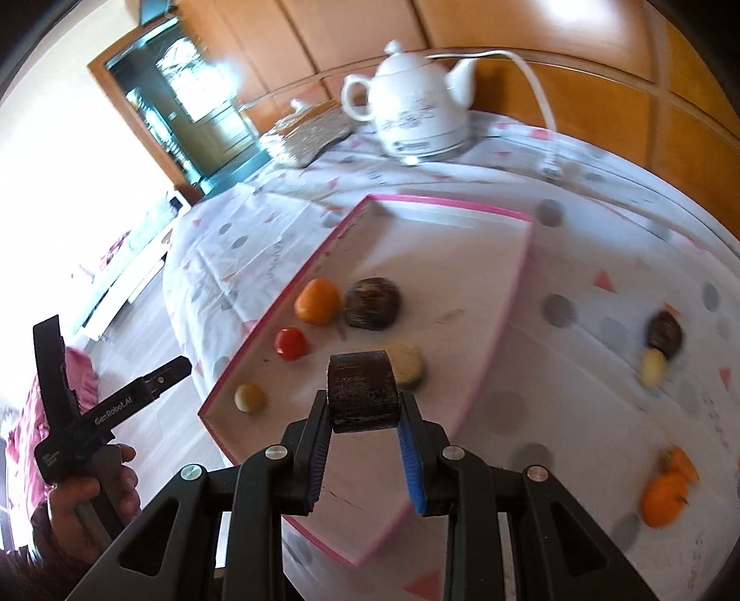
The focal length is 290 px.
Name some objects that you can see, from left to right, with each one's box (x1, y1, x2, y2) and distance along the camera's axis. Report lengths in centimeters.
beige round object: [234, 383, 267, 415]; 21.6 cm
plastic wrapped stack: [260, 99, 352, 168]; 47.7 cm
red cherry tomato: [275, 327, 309, 361]; 23.2 cm
orange fruit: [294, 278, 341, 326]; 23.2 cm
dark brown round object: [327, 351, 401, 433]; 11.0 cm
white teapot kettle: [341, 40, 477, 157]; 29.5 cm
dark brown round object: [344, 277, 401, 331]; 21.9 cm
beige round object: [384, 342, 426, 389]; 18.2 cm

